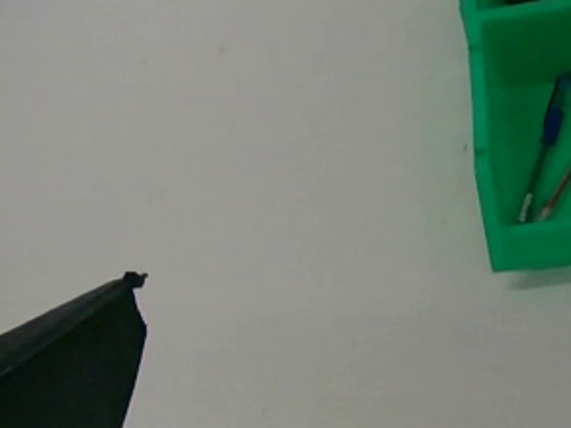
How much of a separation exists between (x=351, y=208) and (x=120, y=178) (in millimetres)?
217

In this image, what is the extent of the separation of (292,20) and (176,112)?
0.138 metres

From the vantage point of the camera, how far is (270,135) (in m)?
0.648

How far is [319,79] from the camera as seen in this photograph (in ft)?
2.184

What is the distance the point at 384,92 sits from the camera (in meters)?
0.630

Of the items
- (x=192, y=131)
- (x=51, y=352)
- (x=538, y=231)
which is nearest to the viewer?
(x=51, y=352)

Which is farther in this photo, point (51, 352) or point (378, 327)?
point (378, 327)

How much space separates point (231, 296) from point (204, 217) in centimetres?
8.0

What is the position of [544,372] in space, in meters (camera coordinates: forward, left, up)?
(0.453, -0.158, -0.097)

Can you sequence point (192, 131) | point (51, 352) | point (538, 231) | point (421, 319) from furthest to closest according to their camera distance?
point (192, 131) > point (421, 319) > point (538, 231) > point (51, 352)

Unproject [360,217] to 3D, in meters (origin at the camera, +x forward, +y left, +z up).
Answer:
(0.567, -0.056, -0.003)

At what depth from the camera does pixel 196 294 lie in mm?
582

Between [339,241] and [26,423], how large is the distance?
1.508 ft

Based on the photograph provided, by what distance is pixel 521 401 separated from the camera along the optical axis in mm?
449

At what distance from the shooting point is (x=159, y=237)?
2.055 feet

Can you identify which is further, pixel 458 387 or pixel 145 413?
pixel 145 413

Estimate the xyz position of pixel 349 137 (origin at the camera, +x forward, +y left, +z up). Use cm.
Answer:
(61.7, -5.2, 6.1)

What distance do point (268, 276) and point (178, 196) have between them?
124mm

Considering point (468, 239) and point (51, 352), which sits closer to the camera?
point (51, 352)

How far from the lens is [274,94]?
26.53 inches

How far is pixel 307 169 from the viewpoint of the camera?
24.09 inches

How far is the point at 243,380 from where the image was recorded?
528 mm

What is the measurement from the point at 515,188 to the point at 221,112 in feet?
0.907
